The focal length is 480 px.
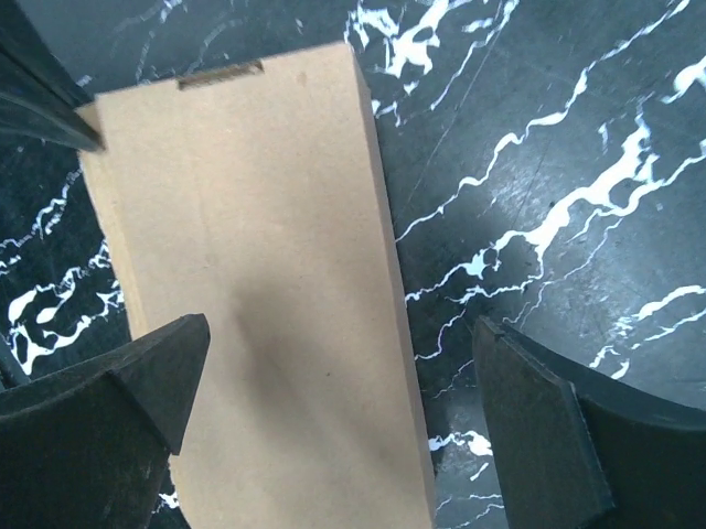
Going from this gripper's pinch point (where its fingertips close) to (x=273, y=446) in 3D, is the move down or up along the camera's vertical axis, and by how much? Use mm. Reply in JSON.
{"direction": "down", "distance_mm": 47}

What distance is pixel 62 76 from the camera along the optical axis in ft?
0.604

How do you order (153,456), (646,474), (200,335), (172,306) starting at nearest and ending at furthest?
(646,474) < (153,456) < (200,335) < (172,306)

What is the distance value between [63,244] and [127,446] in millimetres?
205

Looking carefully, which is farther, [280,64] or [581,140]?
[581,140]

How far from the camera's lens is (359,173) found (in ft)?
0.516

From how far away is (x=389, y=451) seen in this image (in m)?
0.167

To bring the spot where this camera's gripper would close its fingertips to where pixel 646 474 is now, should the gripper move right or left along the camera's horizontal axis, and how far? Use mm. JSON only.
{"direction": "right", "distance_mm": 43}

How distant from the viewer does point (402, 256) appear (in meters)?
0.216

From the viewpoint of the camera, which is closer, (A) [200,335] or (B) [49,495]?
(B) [49,495]

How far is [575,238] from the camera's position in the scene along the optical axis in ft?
0.646

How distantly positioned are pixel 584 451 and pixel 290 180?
11.7 cm

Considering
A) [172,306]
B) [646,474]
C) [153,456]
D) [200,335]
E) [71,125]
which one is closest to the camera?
[646,474]

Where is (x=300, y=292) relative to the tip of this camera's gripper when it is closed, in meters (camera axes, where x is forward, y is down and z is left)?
(0.015, -0.009, 0.013)

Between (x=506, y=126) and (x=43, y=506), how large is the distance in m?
0.195

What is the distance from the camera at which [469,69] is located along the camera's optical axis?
203mm

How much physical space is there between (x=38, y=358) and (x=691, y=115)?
0.345 meters

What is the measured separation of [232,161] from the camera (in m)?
0.162

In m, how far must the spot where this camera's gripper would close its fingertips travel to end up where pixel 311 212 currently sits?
0.039

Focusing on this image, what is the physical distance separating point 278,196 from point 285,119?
0.082 ft

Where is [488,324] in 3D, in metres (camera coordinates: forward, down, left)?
(0.134, 0.017, -0.038)

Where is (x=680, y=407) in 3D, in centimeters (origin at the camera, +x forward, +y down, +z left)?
(7.7, 2.4, -5.4)

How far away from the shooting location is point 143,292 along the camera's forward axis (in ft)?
0.568

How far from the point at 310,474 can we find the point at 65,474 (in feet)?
0.351

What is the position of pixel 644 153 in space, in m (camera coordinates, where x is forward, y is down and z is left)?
(0.188, -0.044, -0.117)

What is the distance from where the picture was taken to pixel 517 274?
0.668 feet

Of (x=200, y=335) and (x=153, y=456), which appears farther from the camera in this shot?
(x=200, y=335)
